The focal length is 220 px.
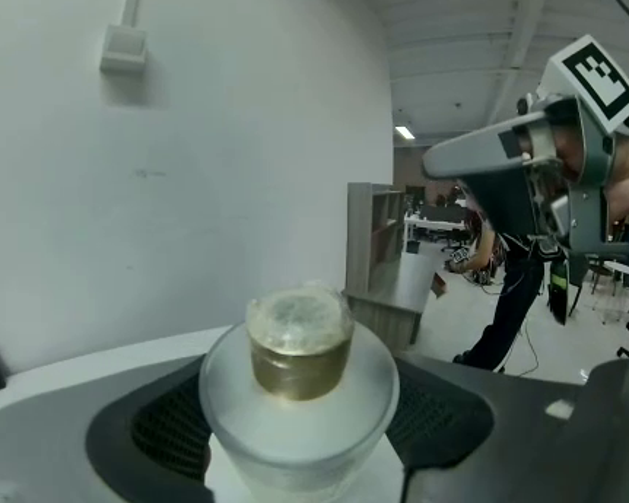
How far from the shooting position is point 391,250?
178.2 centimetres

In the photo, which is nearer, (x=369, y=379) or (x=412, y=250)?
(x=369, y=379)

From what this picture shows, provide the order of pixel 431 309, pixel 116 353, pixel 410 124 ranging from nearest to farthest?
pixel 116 353 → pixel 431 309 → pixel 410 124

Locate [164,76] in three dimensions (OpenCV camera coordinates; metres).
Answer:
(-0.329, -0.394, 0.347)

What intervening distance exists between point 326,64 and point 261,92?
0.51m

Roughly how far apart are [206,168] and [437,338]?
2.18 m

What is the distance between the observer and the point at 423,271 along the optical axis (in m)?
1.56

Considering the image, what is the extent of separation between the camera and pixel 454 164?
0.491 ft

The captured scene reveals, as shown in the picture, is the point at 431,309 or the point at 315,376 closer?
the point at 315,376

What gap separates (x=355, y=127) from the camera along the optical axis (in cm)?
115.8

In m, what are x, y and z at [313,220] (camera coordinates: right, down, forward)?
(-0.006, -0.129, 0.917)

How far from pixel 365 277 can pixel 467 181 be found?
3.609 feet

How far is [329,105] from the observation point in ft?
2.97

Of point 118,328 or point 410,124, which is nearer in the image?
point 118,328

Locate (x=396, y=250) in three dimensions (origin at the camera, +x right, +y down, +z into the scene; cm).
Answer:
(69.7, -1.2, 182.8)

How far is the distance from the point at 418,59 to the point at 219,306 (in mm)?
3304

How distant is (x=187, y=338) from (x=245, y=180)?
0.45 metres

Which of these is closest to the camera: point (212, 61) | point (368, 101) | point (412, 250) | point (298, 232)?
point (212, 61)

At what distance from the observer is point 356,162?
1.22m

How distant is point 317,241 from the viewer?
970mm

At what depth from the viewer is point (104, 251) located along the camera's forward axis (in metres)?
0.32

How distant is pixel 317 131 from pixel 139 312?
34.94 inches

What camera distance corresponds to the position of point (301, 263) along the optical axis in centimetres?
88.5
